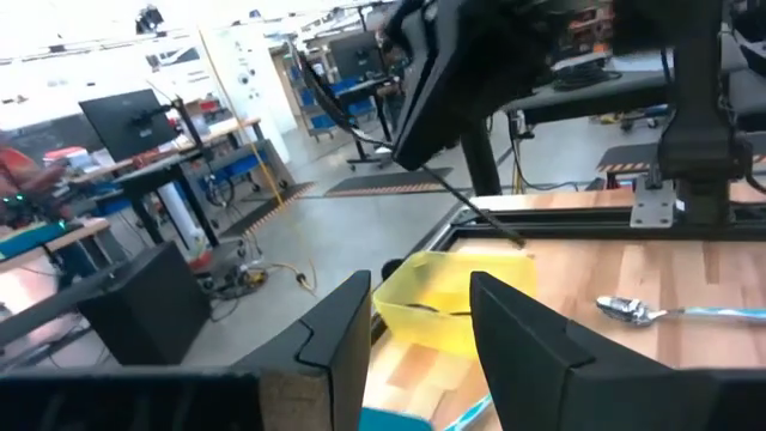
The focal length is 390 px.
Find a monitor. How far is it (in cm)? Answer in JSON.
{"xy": [126, 117], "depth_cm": 272.1}
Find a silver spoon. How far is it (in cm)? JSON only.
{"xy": [628, 310], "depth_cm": 41.9}
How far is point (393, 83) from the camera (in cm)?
461.2
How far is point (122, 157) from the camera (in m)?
2.63
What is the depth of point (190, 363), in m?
2.19
